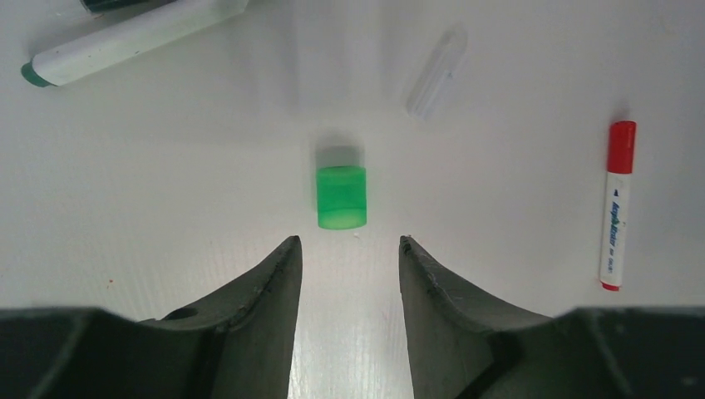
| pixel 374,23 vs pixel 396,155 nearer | pixel 374,23 |
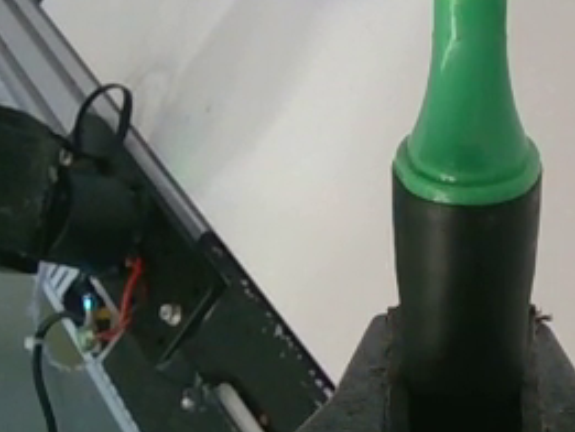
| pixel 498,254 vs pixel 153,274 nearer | pixel 498,254 |
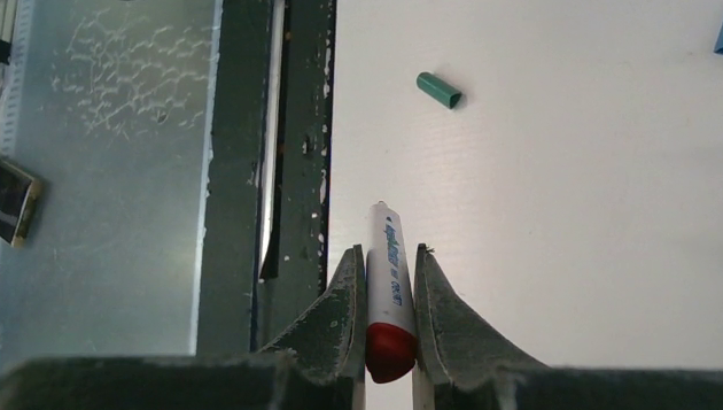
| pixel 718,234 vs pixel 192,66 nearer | pixel 718,234 |
